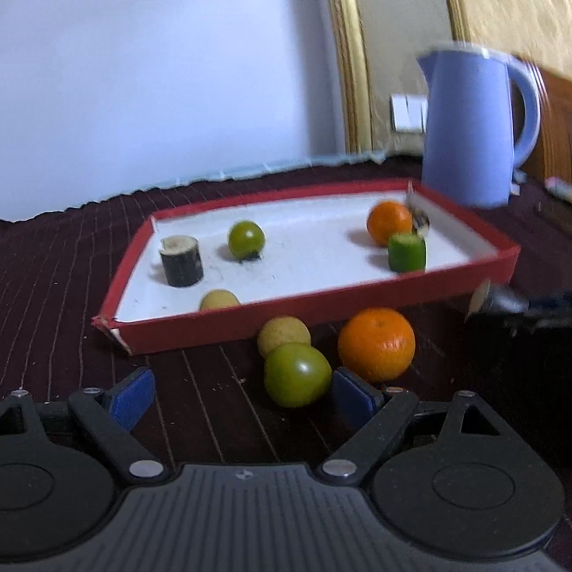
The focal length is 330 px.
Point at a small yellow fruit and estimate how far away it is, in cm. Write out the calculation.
Location: (287, 328)
Endpoints: (257, 341), (306, 327)
Span in the image = sqrt((306 - 257)^2 + (341 - 327)^2) = 51 px
True span: about 3.0 cm
Distance = focal length * true span / span in the image = 330 * 3.0 / 51 = 19.4 cm
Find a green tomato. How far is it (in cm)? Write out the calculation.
Location: (296, 372)
Endpoints: (297, 407), (299, 343)
Span in the image = sqrt((299 - 297)^2 + (407 - 343)^2) = 64 px
True span: about 3.2 cm
Distance = focal length * true span / span in the image = 330 * 3.2 / 64 = 16.5 cm
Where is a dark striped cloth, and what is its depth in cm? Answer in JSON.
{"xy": [13, 324], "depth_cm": 26.3}
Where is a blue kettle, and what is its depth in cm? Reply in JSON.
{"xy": [470, 155], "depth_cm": 33.5}
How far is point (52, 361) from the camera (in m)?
0.214
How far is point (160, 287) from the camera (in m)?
0.278
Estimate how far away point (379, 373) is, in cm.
15.7
